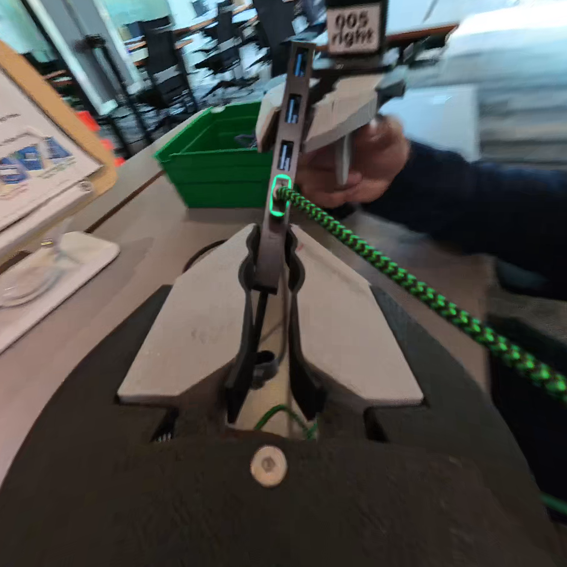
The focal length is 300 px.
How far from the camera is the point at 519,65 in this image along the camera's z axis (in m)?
2.70

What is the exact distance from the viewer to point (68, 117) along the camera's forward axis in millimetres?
366

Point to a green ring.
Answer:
(285, 193)

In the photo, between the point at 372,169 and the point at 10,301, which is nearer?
the point at 372,169

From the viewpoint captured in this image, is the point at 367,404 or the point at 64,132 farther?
the point at 64,132

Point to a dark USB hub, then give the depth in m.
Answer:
(292, 112), 0.130 m

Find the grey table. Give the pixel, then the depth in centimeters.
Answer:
(146,265), 42.5 centimeters

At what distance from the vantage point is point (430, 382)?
0.07m

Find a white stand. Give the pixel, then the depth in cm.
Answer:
(28, 292), 41.5 cm

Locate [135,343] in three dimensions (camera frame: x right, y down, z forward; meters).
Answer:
(-0.037, 0.014, 0.076)

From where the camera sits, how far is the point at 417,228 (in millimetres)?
332

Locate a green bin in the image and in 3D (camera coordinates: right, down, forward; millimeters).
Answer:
(216, 175), at (-103, -165, 436)

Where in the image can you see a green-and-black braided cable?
[419,285]

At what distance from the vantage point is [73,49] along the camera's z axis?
2.256ft

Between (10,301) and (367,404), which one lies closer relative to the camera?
(367,404)

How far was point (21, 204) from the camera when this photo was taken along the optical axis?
32.2 cm

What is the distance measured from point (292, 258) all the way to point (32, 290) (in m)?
0.47

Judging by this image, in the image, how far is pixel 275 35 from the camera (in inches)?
76.42

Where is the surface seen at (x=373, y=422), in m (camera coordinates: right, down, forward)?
(0.018, 0.027, 0.064)

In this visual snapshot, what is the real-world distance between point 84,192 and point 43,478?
39.4 centimetres

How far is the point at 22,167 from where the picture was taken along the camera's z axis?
0.33 m

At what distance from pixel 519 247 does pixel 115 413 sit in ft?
1.27

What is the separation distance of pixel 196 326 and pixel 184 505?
4.0 centimetres
